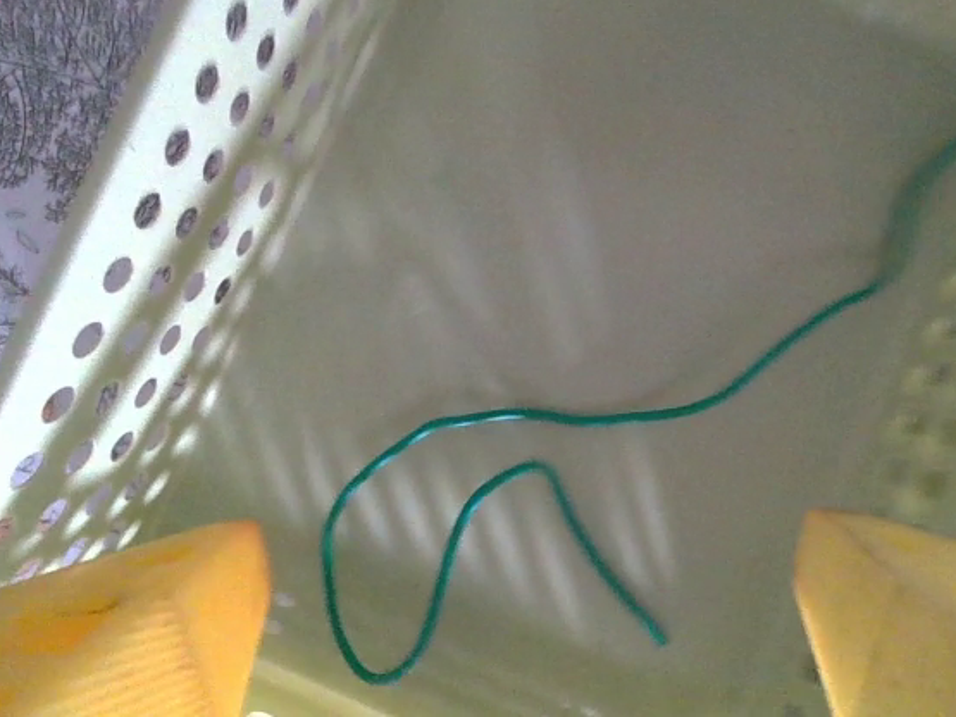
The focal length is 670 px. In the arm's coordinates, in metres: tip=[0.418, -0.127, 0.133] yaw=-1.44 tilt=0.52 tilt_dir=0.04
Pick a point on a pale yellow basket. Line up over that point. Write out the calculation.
Pale yellow basket: pixel (471, 149)
Going straight down, the gripper lands at: (509, 441)
Error right in the image ≈ -0.010 m
Error up in the image ≈ 0.090 m
Image right, in the arm's axes = (cos(yaw), sin(yaw)) = (cos(-1.44), sin(-1.44)) = (0.130, -0.991)
Image up, in the arm's axes = (-sin(yaw), cos(yaw)) = (0.991, 0.130)
Move = error right * image right + error up * image up = -0.010 * (0.130, -0.991) + 0.090 * (0.991, 0.130) = (0.088, 0.022) m
Target = tip + move = (0.418, -0.127) + (0.088, 0.022) = (0.506, -0.105) m
Distance to move = sqrt(0.088^2 + 0.022^2) = 0.091 m
Lined up before moving (within 0.02 m)? 0.091 >= 0.02, so no
